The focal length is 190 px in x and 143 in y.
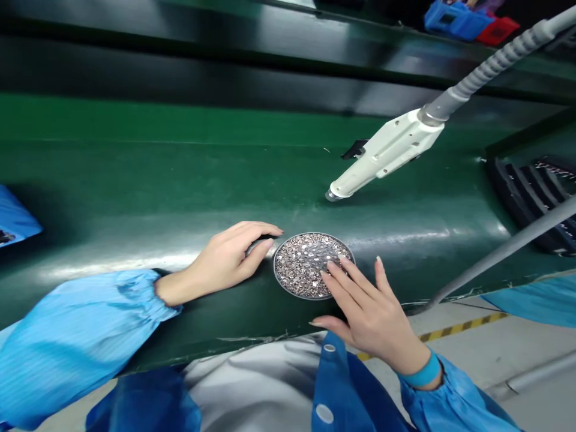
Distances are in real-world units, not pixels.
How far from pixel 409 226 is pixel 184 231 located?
1.210 feet

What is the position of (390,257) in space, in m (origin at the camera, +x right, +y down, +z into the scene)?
(0.169, 0.090, 0.306)

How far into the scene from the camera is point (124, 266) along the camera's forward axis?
9.55 inches

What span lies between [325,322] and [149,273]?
0.211 m

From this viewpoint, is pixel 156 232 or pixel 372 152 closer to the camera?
pixel 372 152

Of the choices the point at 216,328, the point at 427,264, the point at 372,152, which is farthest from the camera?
the point at 427,264

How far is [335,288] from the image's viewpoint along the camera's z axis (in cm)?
23.6

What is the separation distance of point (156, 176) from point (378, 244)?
1.226ft

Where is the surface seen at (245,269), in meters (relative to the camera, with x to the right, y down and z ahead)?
(-0.046, 0.079, 0.216)

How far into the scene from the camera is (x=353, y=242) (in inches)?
12.08

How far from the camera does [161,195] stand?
28.1 centimetres

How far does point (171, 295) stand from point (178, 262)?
6.9 cm

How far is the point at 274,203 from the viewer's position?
31.0 centimetres

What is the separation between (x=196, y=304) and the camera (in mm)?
240

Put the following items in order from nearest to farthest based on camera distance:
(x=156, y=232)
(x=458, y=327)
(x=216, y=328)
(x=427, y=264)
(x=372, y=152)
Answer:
(x=372, y=152), (x=216, y=328), (x=156, y=232), (x=427, y=264), (x=458, y=327)

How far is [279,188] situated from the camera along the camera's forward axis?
1.050ft

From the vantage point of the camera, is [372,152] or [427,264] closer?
[372,152]

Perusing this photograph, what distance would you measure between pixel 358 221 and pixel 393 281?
13.5cm

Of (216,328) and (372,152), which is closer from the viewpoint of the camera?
(372,152)

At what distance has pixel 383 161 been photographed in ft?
0.570

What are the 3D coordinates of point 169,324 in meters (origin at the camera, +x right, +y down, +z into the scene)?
(-0.140, 0.171, 0.231)

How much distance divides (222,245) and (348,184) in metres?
0.173

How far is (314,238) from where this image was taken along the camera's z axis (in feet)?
0.923
